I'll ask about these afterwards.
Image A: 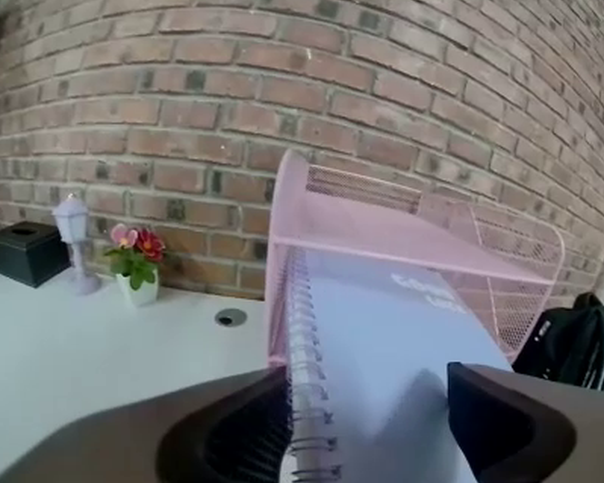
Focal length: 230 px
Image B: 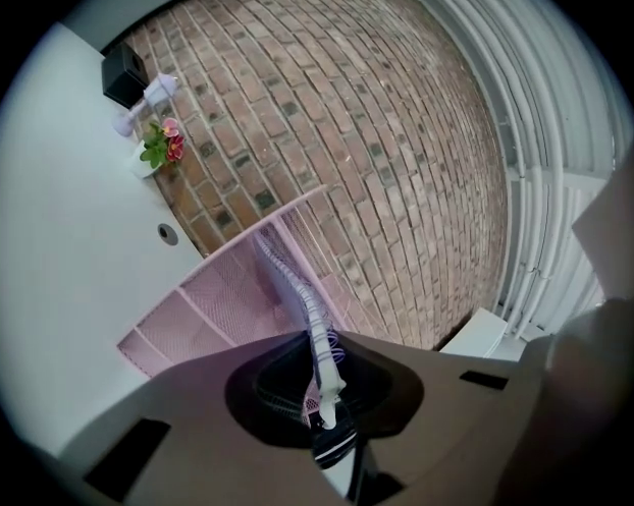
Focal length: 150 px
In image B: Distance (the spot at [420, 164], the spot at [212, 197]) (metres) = 0.656
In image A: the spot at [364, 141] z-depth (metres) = 0.390
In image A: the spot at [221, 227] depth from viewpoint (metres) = 0.450
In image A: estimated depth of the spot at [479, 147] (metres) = 0.371
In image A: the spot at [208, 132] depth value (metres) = 0.399
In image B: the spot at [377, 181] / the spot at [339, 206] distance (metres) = 0.145
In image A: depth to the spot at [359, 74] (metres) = 0.353
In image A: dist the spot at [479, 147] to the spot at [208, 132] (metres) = 0.537
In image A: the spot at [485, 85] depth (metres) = 0.328
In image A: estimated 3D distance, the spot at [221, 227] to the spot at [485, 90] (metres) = 0.612
